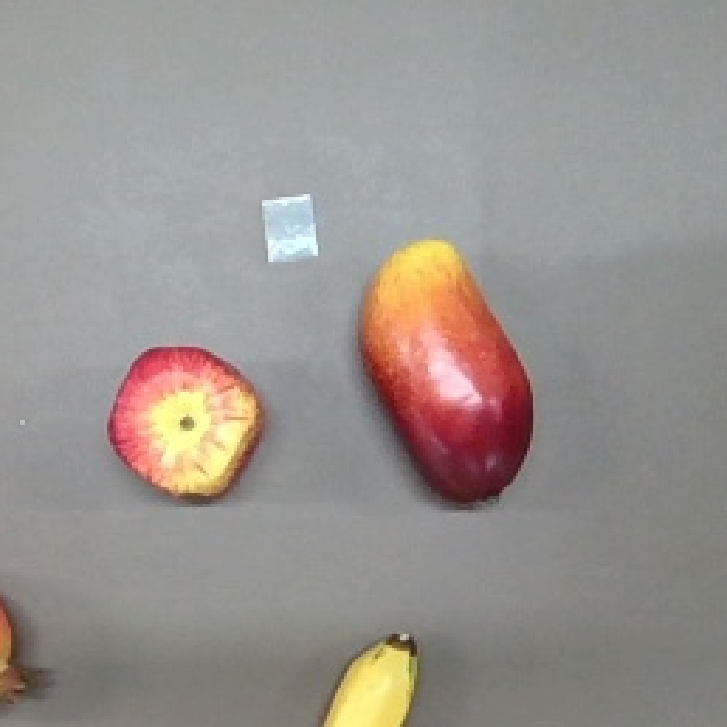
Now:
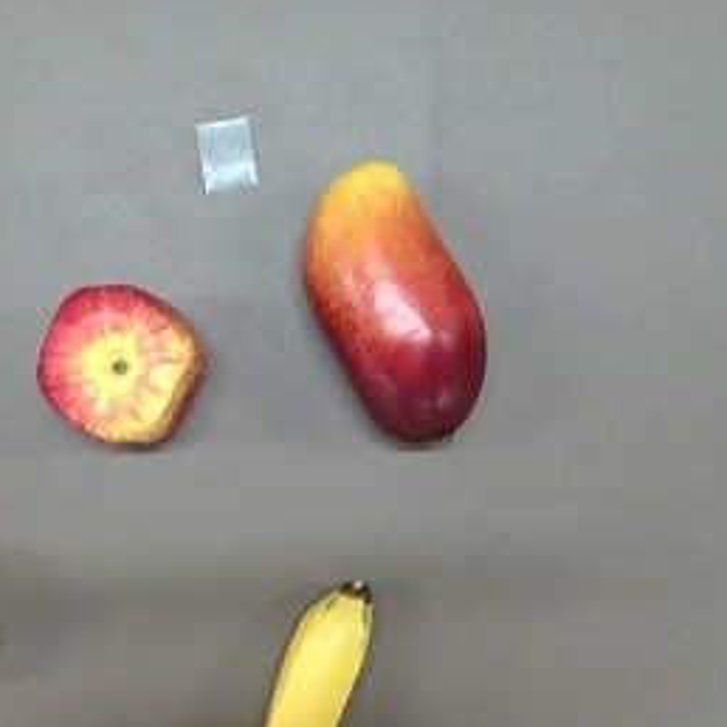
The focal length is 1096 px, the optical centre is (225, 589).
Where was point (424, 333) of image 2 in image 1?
[475, 399]
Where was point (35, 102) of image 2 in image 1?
[112, 177]
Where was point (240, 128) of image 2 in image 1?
[303, 204]
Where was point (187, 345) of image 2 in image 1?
[250, 404]
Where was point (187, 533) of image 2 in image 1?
[240, 584]
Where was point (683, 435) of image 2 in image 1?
[719, 502]
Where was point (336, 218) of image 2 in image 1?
[395, 290]
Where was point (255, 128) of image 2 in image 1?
[317, 205]
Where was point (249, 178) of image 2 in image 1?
[310, 251]
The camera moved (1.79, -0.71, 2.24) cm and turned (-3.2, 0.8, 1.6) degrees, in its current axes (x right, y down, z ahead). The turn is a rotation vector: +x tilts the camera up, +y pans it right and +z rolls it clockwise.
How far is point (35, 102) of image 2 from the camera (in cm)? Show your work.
In image 1: (112, 177)
Lens distortion: small
Without the rotation = (112, 177) rotated by (3.2, -0.8, -1.6) degrees = (81, 108)
Parallax in x = 81 - 35 = 46 px
Pixels from centre = 81 - 225 = -144 px
Depth = (focal length * move right - pixels from centre * move ahead) / parallax = (1096 * 1.79 - (-144) * 2.24) / 46 = (1961.84 - (-322.56)) / 46 = 2284.4 / 46 = 49.7 cm
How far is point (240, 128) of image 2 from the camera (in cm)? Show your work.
In image 1: (303, 204)
Lens distortion: small
Without the rotation = (303, 204) rotated by (3.2, -0.8, -1.6) degrees = (277, 132)
Parallax in x = 277 - 240 = 37 px
Pixels from centre = 277 - 225 = 52 px
Depth = (focal length * move right - pixels from centre * move ahead) / parallax = (1096 * 1.79 - 52 * 2.24) / 37 = (1961.84 - 116.48) / 37 = 1845.36 / 37 = 49.9 cm
